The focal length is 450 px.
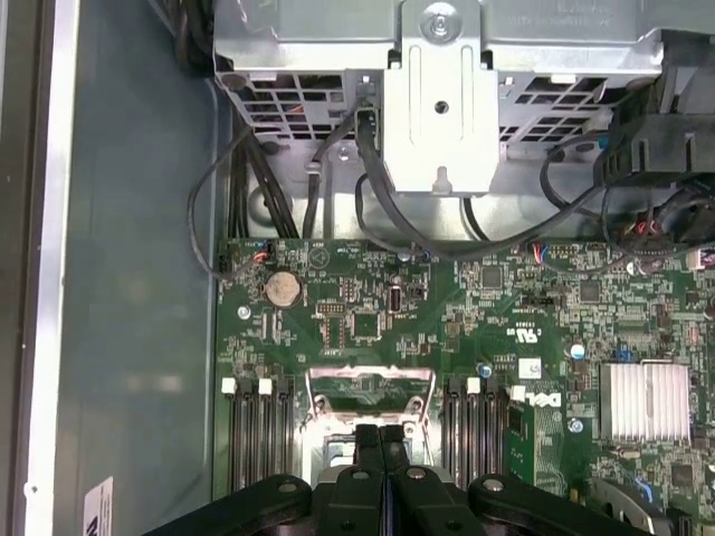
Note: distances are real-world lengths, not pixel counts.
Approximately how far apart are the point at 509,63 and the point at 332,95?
0.08 metres

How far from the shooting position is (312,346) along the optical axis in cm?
26.1

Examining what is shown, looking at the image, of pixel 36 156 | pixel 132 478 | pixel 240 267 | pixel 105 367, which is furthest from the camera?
pixel 240 267

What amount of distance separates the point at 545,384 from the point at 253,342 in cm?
17.3

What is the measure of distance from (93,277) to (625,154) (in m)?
0.22

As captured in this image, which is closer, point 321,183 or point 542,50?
point 542,50

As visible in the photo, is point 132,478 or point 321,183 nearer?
point 132,478

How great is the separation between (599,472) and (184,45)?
12.31 inches

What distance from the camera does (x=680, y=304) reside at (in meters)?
0.26

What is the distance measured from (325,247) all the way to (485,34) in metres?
0.14

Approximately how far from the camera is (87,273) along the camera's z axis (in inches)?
5.28

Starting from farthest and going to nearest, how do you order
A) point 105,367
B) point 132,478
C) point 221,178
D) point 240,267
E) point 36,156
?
point 221,178 → point 240,267 → point 132,478 → point 105,367 → point 36,156

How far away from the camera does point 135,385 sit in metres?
0.17

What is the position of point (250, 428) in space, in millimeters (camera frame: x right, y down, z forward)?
(-60, 90, 256)

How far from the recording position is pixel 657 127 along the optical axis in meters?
0.19

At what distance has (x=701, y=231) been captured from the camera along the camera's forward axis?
10.09 inches

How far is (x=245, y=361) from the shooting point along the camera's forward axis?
0.856 feet

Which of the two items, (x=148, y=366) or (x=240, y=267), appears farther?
(x=240, y=267)

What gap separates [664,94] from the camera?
18.8 cm

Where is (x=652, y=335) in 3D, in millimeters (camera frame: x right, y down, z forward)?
(175, 37, 257)

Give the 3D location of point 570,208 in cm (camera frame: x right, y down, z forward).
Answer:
(12.0, -3.6, 24.5)

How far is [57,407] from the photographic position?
114 millimetres

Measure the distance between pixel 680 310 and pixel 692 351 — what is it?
2.4cm
